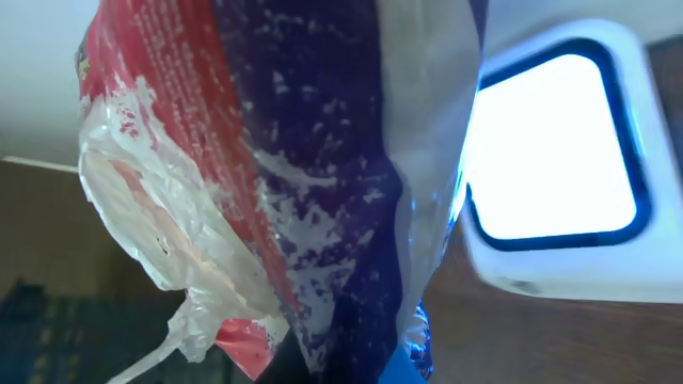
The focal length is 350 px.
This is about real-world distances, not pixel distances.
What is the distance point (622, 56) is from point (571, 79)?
18 millimetres

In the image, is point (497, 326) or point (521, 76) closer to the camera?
point (521, 76)

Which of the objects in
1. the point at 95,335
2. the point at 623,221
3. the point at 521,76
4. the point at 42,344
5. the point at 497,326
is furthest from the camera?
the point at 95,335

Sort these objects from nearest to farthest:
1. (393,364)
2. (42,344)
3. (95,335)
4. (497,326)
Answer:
(393,364), (497,326), (42,344), (95,335)

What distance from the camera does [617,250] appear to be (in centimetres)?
14.0

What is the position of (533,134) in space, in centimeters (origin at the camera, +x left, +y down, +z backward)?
(-9.0, -2.6, -15.9)

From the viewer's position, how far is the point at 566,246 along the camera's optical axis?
0.504 feet

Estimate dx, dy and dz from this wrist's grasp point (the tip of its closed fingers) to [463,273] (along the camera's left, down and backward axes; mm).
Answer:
(-94, 27, -163)

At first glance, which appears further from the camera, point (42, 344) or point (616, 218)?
point (42, 344)

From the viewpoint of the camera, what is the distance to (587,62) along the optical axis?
141 mm

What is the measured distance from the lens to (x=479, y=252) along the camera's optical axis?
0.186 m

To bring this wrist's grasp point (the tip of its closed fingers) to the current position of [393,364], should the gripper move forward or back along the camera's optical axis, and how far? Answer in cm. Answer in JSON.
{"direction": "back", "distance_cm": 3.4}

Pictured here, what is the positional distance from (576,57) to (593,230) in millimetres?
73

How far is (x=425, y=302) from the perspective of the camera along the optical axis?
0.279 m

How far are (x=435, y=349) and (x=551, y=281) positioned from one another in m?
0.127

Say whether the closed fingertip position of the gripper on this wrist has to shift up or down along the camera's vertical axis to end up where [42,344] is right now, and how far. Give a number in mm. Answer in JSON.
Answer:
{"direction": "down", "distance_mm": 117}

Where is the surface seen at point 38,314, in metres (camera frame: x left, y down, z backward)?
(0.316, 0.130, -0.362)

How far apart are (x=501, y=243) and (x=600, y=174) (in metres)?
0.054

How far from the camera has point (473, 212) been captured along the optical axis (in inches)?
7.31

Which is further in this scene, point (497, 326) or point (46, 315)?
point (46, 315)

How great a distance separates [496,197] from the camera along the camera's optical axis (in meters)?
0.176

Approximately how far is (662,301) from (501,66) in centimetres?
13.9

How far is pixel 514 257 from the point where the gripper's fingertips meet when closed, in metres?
0.118

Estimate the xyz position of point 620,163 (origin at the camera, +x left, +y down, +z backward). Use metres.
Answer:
(-0.112, -0.011, -0.136)

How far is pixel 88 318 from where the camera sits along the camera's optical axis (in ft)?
1.285

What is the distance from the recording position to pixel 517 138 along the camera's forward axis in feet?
0.543

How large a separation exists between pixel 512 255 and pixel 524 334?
79mm
